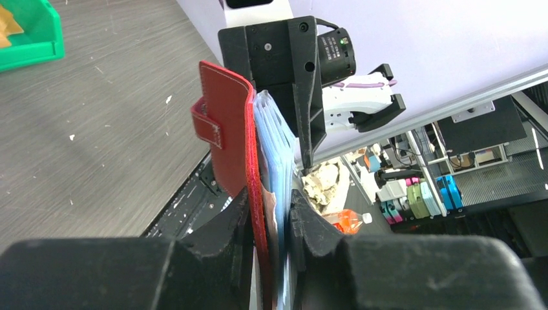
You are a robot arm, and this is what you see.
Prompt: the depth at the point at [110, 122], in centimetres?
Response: around 50.4 cm

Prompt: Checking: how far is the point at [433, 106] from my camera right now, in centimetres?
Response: around 79.8 cm

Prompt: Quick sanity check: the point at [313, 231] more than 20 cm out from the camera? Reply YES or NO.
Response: NO

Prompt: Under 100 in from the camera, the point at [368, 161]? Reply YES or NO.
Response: YES

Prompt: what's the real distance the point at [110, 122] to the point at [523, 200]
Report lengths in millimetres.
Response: around 5691 mm

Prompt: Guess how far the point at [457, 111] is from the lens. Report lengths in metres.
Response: around 0.777 m

